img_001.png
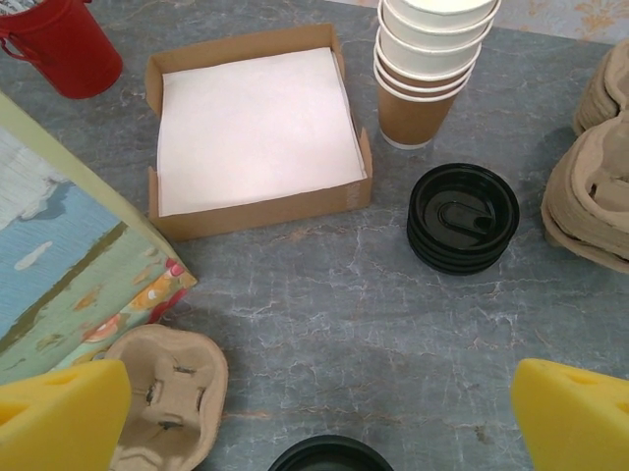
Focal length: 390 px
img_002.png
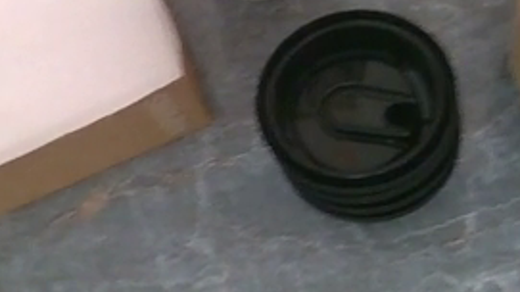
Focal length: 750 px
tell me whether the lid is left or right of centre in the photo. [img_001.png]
right
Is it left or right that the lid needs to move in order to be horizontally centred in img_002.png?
left
